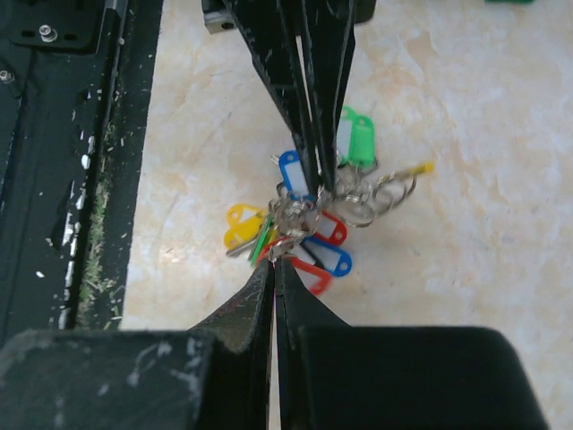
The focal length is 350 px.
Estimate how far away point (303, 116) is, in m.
0.138
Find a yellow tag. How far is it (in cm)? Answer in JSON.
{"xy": [245, 230], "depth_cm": 28.3}
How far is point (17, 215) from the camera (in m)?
0.276
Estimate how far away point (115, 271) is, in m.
0.289
